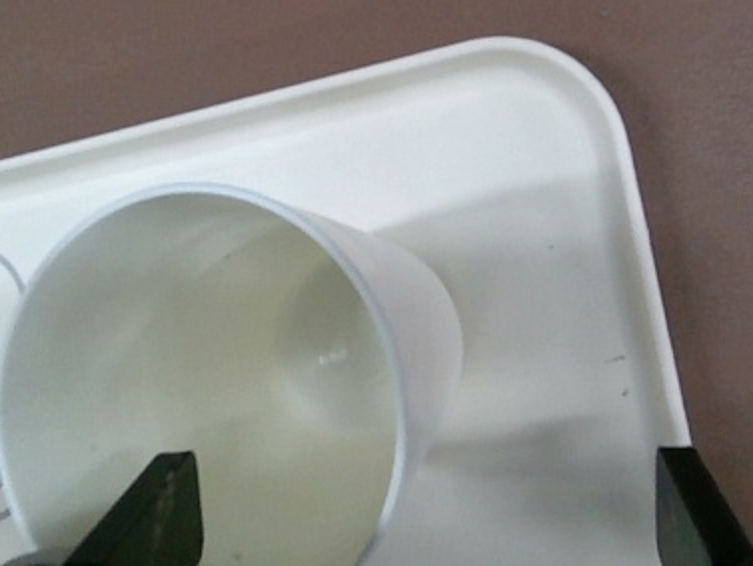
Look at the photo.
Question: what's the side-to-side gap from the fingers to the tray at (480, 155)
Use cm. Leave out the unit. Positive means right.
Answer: +1.2

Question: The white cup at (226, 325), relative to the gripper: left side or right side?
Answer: left

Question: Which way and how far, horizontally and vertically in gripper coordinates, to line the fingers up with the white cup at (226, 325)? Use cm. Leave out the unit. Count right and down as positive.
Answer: (-5.2, -2.0)

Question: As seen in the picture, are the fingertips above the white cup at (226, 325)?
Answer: no

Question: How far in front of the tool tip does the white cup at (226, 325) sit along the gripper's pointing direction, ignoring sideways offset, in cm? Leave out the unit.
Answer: 3.1

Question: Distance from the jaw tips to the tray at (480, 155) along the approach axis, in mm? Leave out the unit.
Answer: 48

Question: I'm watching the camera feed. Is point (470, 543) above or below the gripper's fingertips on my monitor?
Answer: below

